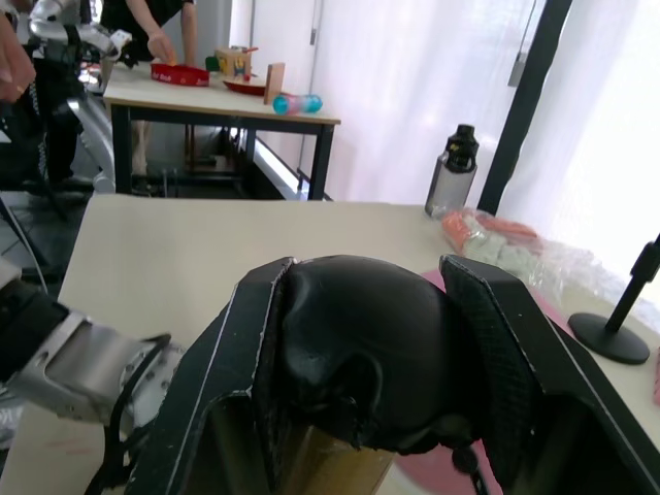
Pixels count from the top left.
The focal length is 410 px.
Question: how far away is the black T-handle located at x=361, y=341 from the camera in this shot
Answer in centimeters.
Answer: 6.5cm

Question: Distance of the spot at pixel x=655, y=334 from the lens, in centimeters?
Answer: 58.8cm

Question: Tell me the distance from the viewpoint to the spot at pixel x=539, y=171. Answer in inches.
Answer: 36.4in

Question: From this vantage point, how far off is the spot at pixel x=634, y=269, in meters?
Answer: 0.510m

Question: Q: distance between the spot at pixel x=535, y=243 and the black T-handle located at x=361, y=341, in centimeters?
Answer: 69.0cm

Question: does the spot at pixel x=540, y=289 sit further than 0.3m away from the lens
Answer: yes

